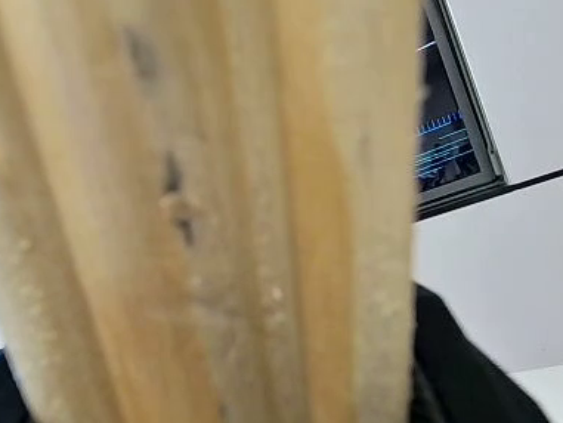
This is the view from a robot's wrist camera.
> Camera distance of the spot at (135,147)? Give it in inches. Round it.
About 2 inches
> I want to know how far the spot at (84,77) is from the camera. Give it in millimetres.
About 46 millimetres
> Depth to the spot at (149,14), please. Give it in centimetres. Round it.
About 5 centimetres
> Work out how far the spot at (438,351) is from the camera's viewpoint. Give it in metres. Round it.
About 0.07 metres
